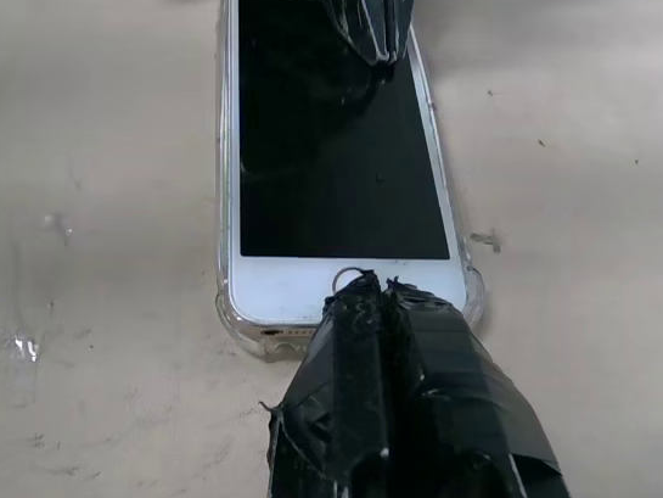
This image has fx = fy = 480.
the spot at 38,487 vs the spot at 505,101, which is further away -> The spot at 505,101, by depth.
How far apart, point to point, are the spot at 38,487 and the spot at 528,112, in mm? -> Best guess: 142 mm.
How much distance lies between the spot at 647,483 and the spot at 382,255, point to point, in mm? -> Somewhere around 67 mm.
So how far away from us is the spot at 647,483 in this picture, in mm? -> 89 mm or so.
Which lies at a shorter distance from the camera: the spot at 248,99 or the spot at 180,370? -> Looks like the spot at 180,370.
Work out how far the spot at 382,255 is from the camera's viewpoint. [mm] -> It's roughly 106 mm from the lens.
Estimate the camera's range to the spot at 528,112. [mm] -> Looks like 132 mm.
